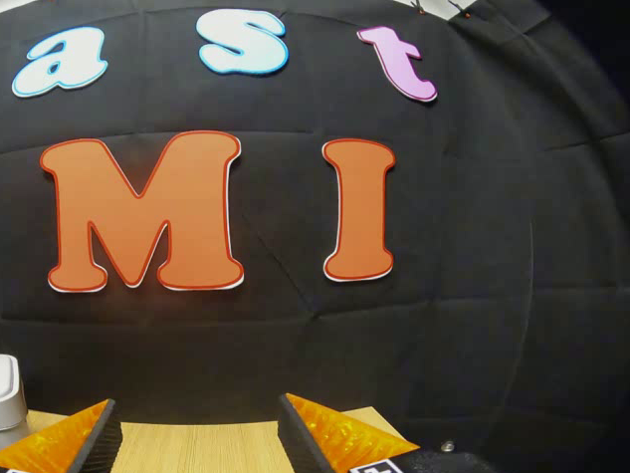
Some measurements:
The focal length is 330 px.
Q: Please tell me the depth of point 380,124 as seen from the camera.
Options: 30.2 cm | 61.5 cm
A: 61.5 cm
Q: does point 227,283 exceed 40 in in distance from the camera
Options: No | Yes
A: No
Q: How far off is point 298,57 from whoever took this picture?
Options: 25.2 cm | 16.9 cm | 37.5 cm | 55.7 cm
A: 55.7 cm
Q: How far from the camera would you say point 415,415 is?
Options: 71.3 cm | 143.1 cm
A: 71.3 cm
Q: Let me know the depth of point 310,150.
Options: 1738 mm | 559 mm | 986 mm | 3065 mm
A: 559 mm
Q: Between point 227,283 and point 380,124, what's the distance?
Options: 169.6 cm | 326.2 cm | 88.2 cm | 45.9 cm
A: 45.9 cm
